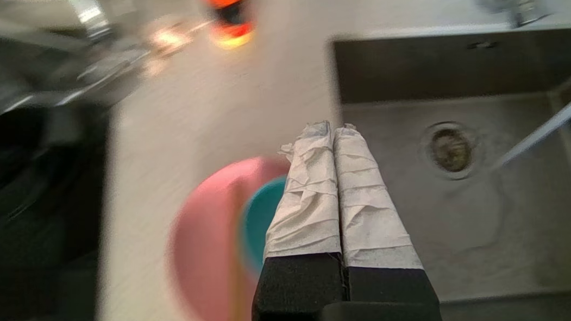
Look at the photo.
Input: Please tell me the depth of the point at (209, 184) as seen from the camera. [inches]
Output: 14.7
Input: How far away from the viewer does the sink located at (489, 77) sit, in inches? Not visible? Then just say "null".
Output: 24.5
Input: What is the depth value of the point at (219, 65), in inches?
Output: 17.6
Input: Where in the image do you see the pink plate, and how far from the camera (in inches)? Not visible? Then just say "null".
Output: (201, 245), 14.3 in
